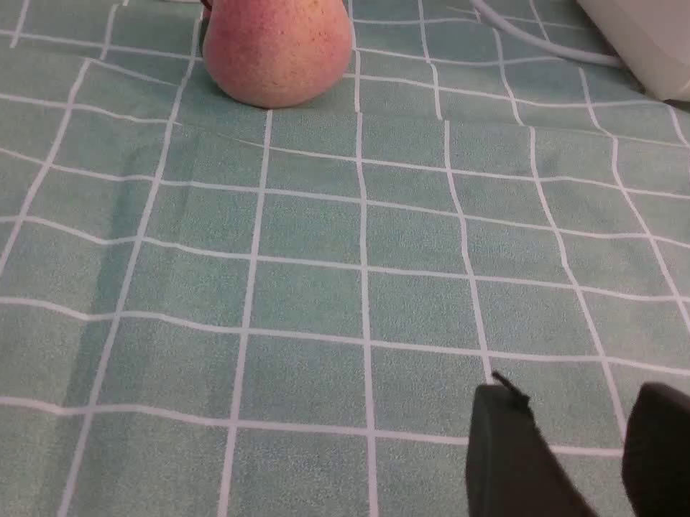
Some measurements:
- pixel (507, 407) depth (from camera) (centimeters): 10
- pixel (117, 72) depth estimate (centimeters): 33
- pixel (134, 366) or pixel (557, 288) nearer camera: pixel (134, 366)
